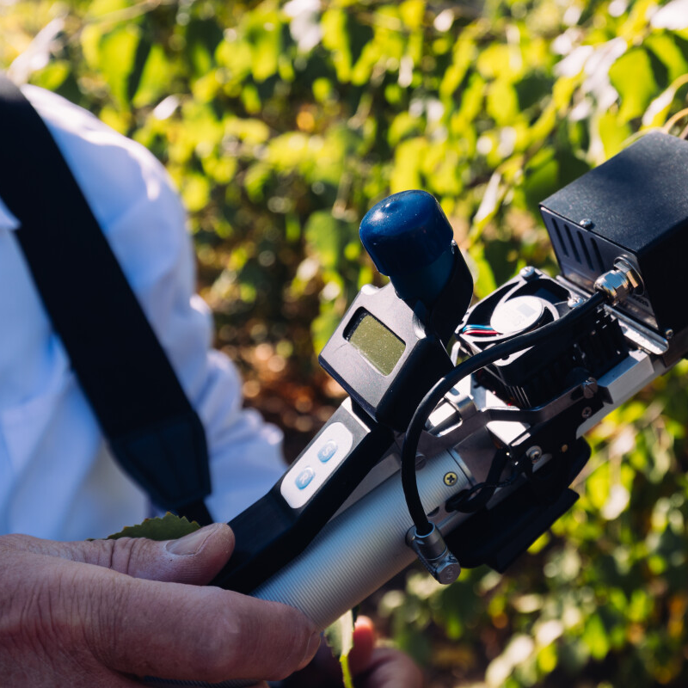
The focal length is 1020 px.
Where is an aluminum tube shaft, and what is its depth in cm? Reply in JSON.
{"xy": [359, 548], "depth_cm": 41.6}
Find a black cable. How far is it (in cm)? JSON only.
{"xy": [455, 378], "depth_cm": 39.2}
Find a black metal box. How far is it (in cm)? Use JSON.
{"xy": [666, 226], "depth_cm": 41.1}
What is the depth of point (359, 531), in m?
0.42
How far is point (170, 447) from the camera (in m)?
0.60
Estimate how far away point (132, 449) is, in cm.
59.7
